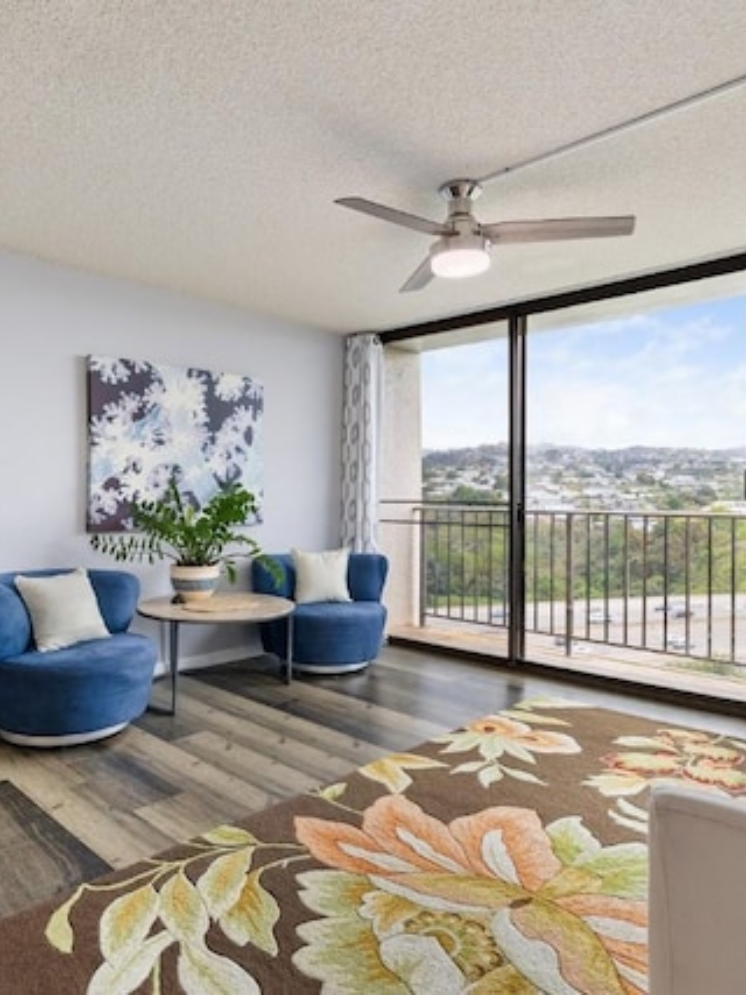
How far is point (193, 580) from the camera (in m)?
3.746
